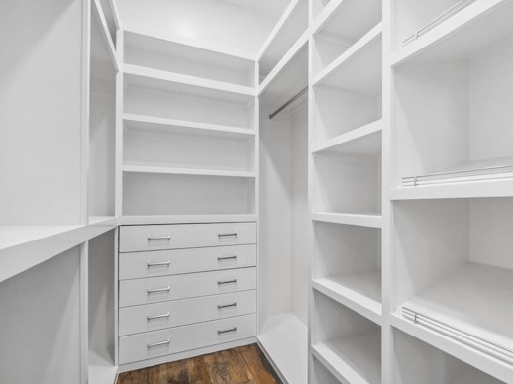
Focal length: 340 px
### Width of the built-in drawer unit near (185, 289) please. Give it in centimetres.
88.2 cm

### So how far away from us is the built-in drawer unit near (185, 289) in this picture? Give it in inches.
Maybe 79.5 in.

